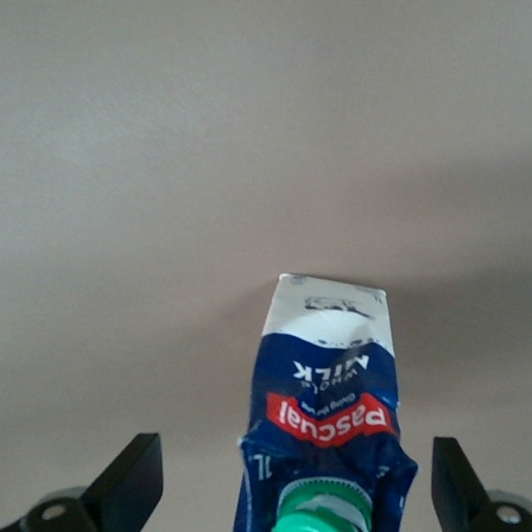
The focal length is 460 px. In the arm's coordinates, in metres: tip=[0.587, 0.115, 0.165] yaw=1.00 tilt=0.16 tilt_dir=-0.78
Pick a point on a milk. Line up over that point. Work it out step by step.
Milk: pixel (329, 374)
Going straight down, the gripper lands at: (301, 448)
Error right in the picture ≈ 0.009 m
Error up in the picture ≈ 0.010 m
Picture right, in the arm's axes = (cos(yaw), sin(yaw)) = (cos(1.00), sin(1.00)) = (0.540, 0.841)
Picture up, in the arm's axes = (-sin(yaw), cos(yaw)) = (-0.841, 0.540)
Move = error right · picture right + error up · picture up = 0.009 · (0.540, 0.841) + 0.010 · (-0.841, 0.540) = (-0.004, 0.013) m
Goal = tip + move = (0.587, 0.115) + (-0.004, 0.013) = (0.583, 0.128) m
Distance to move = √((-0.004)² + 0.013²) = 0.014 m
Lined up before the move (within 0.02 m)? 0.014 < 0.02, so yes
